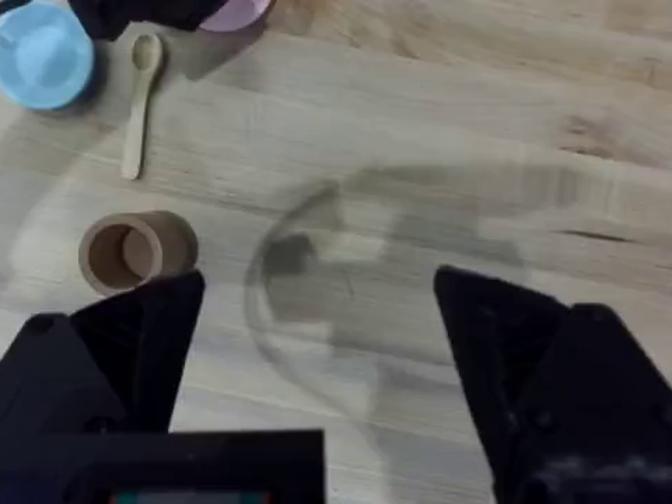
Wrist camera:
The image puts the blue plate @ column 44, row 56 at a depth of 14.7 inches.
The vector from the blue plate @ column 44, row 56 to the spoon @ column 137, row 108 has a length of 3.2 inches.
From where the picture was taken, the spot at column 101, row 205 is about 15.3 inches away.
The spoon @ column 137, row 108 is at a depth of 14.9 inches.
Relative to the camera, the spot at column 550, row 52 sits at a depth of 15.0 inches.
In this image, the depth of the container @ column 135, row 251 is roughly 14.6 inches.
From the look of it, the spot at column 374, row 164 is 15.2 inches from the camera.
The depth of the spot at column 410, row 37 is 14.9 inches.
